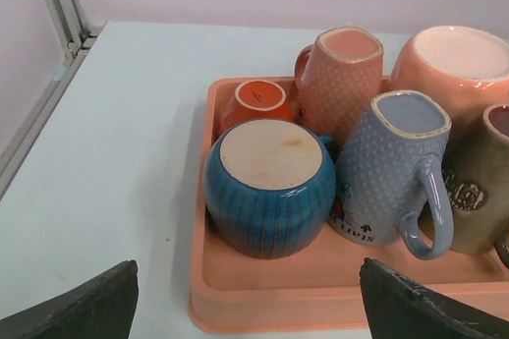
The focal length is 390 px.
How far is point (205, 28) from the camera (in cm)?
48.0
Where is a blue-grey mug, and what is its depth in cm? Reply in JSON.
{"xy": [391, 155], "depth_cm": 21.8}
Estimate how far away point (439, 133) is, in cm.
21.0
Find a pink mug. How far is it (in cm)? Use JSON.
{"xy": [339, 70], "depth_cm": 26.5}
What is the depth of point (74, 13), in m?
0.483
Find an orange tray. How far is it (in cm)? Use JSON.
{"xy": [308, 290], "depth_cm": 22.4}
